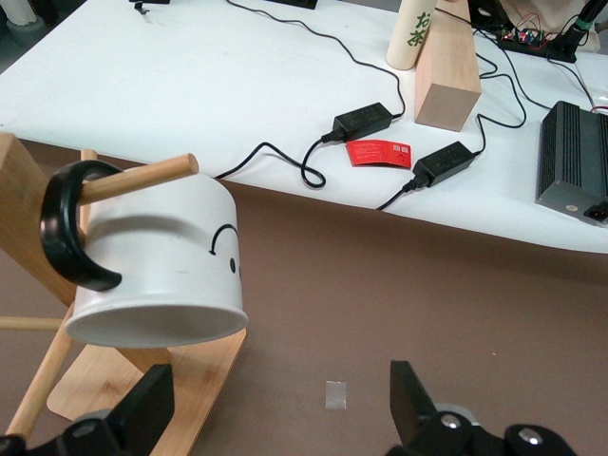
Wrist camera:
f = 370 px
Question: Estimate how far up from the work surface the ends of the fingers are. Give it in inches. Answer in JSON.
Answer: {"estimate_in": 11.0}

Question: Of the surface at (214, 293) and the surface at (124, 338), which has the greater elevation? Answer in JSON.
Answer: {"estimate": "surface at (214, 293)"}

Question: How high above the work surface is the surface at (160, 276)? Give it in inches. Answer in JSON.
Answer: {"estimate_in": 11.2}

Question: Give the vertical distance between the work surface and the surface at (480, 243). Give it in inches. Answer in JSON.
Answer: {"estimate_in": 0.0}

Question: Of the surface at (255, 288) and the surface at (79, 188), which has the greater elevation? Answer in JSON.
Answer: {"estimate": "surface at (79, 188)"}

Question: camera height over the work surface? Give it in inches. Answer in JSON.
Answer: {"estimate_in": 17.8}

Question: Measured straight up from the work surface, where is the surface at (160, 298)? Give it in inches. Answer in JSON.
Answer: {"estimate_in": 11.2}

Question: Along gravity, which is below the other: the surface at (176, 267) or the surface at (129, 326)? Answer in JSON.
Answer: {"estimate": "surface at (129, 326)"}

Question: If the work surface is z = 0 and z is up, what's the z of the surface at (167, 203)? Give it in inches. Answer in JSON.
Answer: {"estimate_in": 11.4}

